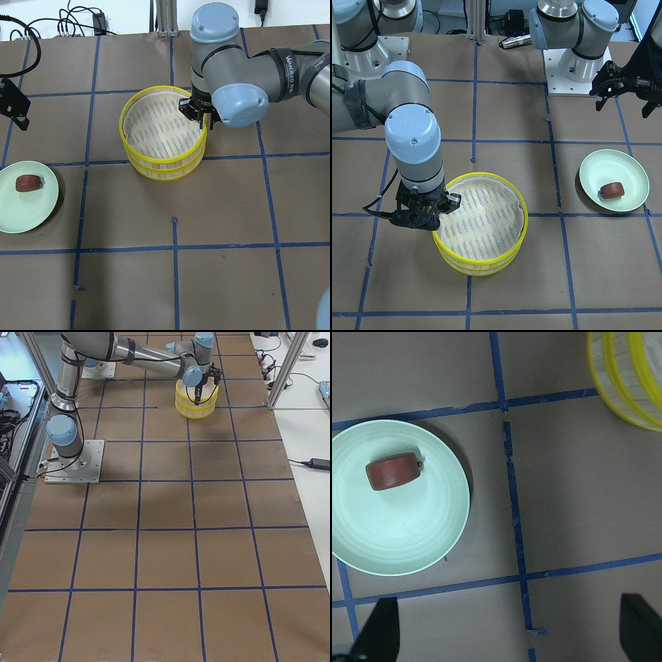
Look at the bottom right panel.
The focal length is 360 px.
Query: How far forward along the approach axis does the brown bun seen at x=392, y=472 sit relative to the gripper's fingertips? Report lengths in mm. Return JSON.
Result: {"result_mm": 269}
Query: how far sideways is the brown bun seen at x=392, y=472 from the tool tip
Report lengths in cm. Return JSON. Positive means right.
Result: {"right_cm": -11.4}
